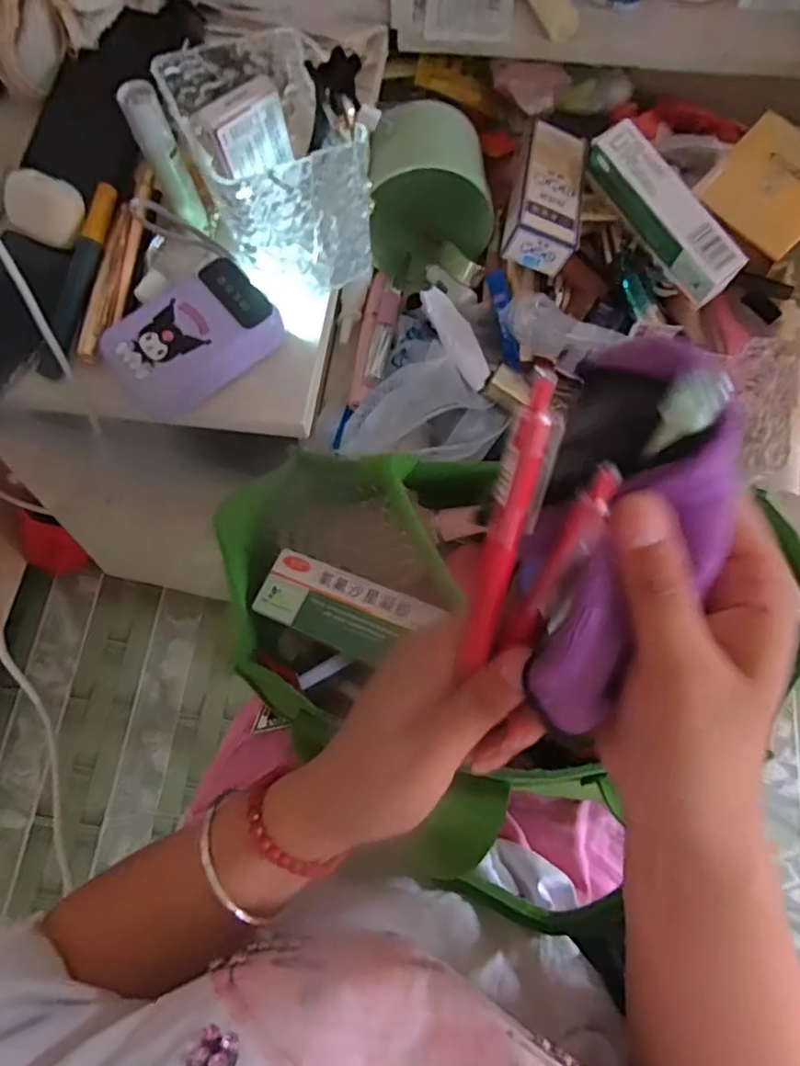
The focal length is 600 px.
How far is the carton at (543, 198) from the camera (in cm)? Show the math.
Edges: (563, 130), (533, 271)
Physical span: about 10.6 cm
Span in the image = sqrt((563 - 533)^2 + (271 - 130)^2) = 144 px
Distance = focal length * physical span / span in the image = 600 * 10.6 / 144 = 44.2 cm
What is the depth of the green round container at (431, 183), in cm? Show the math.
Edges: (414, 100), (416, 290)
Physical span: about 15.0 cm
Span in the image = sqrt((416 - 414)^2 + (290 - 100)^2) = 190 px
Distance = focal length * physical span / span in the image = 600 * 15.0 / 190 = 47.4 cm
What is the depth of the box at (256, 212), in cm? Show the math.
Edges: (231, 41), (342, 288)
Physical span: about 15.8 cm
Span in the image = sqrt((342 - 231)^2 + (288 - 41)^2) = 271 px
Distance = focal length * physical span / span in the image = 600 * 15.8 / 271 = 35.0 cm
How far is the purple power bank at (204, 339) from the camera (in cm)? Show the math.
Edges: (124, 392), (261, 291)
Physical span: about 10.2 cm
Span in the image = sqrt((261 - 124)^2 + (392 - 291)^2) = 170 px
Distance = focal length * physical span / span in the image = 600 * 10.2 / 170 = 36.0 cm
